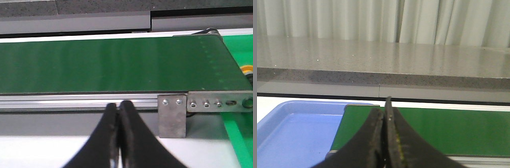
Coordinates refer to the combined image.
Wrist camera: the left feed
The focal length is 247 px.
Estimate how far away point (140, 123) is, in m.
0.091
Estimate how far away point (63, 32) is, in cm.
58.8
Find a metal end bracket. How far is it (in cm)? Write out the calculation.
Location: (174, 114)
Opposite edges: (158, 116), (185, 116)
Apparent size = 185 - 158 = 27 px
Actual size: about 3.1 cm
Depth = focal length * actual size / apparent size = 247 * 3.1 / 27 = 28.4 cm
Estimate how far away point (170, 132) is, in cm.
29.5
